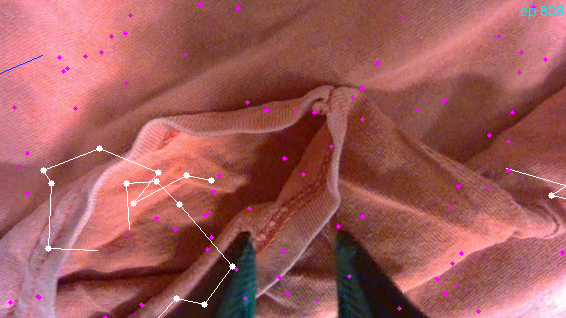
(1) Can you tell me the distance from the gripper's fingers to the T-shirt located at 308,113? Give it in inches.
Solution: 1.5
